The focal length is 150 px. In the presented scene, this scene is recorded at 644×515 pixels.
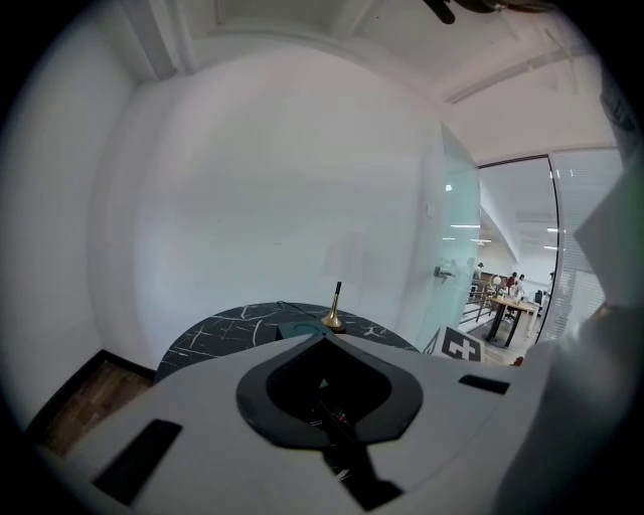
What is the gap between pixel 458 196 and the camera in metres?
1.022

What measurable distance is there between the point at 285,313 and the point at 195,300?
45.6cm

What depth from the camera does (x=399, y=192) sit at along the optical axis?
2.868 ft

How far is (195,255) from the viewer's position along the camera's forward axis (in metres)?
0.582

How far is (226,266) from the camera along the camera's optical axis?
0.634 meters

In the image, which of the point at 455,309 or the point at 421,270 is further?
the point at 455,309

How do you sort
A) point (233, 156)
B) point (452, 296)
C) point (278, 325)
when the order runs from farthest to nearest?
1. point (452, 296)
2. point (233, 156)
3. point (278, 325)

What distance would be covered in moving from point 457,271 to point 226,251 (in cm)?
175.1

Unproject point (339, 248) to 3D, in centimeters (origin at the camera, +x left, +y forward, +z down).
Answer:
(-5.9, 50.6, -3.4)

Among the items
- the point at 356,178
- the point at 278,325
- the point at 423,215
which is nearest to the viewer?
the point at 278,325

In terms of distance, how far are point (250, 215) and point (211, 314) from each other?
0.519 meters

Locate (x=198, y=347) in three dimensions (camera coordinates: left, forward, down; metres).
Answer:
(0.330, 0.306, 0.238)

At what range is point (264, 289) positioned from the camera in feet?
2.302

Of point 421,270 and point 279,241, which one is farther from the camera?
point 421,270

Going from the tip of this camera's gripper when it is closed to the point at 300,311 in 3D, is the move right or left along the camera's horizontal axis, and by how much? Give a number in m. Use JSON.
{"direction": "left", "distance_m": 0.108}

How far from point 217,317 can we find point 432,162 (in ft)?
5.449

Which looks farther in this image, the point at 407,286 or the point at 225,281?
the point at 407,286

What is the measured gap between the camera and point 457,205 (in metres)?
1.025

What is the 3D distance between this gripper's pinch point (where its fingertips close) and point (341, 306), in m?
0.776

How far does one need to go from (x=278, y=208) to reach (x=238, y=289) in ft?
1.392

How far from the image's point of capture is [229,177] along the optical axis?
1.918ft

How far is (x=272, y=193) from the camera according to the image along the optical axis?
2.150 feet

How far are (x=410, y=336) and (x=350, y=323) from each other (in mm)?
789

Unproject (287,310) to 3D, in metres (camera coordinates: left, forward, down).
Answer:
(0.157, 0.657, 0.232)

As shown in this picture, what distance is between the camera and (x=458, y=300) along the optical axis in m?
1.182

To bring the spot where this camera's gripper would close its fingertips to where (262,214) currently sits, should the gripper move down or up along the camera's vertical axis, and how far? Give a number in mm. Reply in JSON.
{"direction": "up", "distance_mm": 257}

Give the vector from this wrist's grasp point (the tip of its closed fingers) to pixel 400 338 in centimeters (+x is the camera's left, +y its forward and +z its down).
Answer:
(-31.6, 43.1, 27.4)
